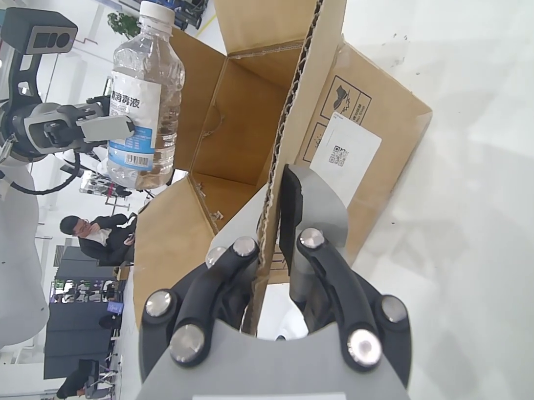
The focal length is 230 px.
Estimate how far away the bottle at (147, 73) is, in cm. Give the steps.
Physical span ~ 17.9 cm
Opposite edges: (136, 189), (155, 4)
Span in the image = sqrt((155 - 136)**2 + (189 - 4)**2) = 186 px
Distance = focal length * physical span / span in the image = 230 * 17.9 / 186 = 22.1 cm
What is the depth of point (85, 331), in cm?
433.7
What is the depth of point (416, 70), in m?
0.29
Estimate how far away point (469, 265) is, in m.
0.21
